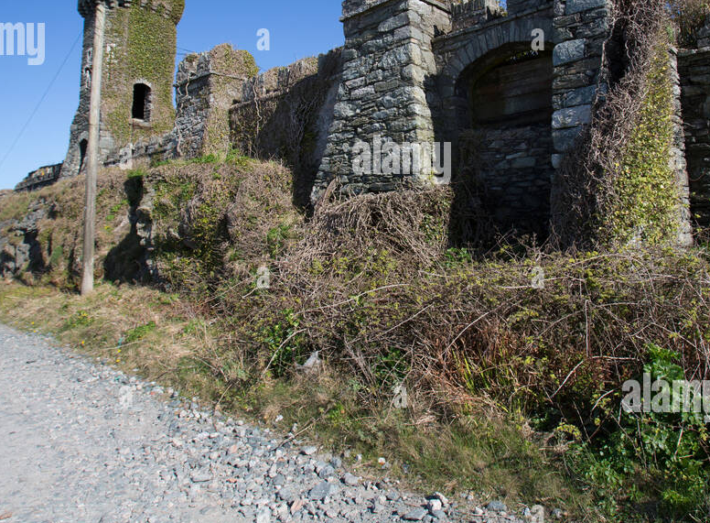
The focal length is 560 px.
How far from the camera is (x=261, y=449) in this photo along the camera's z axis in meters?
4.94

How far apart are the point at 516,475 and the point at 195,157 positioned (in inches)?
469

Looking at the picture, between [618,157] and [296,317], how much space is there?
3.94m

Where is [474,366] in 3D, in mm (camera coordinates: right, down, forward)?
(1017, 872, 4790)

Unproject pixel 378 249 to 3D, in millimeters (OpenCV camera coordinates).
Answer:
(327, -177, 7516)

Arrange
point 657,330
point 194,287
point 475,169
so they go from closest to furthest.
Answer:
point 657,330, point 475,169, point 194,287

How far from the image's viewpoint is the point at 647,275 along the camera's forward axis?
423cm

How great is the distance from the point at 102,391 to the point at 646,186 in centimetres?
652

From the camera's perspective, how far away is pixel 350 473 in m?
4.37

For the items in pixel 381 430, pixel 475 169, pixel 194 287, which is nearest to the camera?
pixel 381 430

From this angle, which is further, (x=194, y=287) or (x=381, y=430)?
(x=194, y=287)

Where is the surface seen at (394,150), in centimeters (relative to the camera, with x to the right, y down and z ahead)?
(62, -170, 844)

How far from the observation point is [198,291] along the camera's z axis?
31.9 feet

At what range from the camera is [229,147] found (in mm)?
13520

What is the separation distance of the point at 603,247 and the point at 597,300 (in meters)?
1.59

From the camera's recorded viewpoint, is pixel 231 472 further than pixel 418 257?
No

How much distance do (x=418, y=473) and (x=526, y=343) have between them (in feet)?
4.24

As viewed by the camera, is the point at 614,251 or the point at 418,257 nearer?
the point at 614,251

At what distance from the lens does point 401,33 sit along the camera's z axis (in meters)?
8.43

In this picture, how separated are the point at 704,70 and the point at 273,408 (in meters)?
6.63

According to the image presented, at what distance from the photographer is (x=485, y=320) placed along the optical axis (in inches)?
190

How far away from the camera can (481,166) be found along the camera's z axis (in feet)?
26.9

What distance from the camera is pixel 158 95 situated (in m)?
26.0
